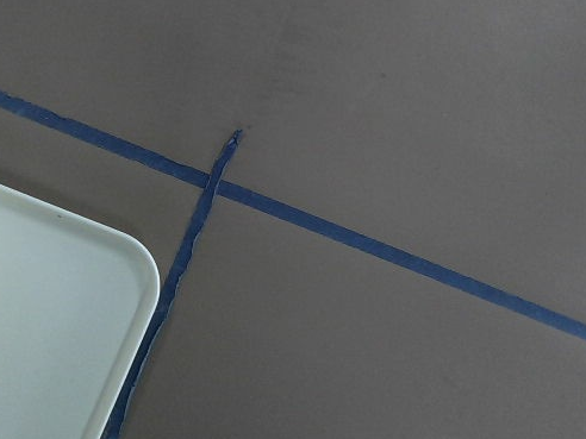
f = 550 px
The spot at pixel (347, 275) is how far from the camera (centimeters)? 36.1cm
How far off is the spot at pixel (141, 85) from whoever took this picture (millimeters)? 343mm
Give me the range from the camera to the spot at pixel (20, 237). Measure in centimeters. 32.5cm
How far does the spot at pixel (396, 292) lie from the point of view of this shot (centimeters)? 36.6cm
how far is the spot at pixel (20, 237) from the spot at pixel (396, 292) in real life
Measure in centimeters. 23.6cm
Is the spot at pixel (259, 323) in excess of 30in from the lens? nope
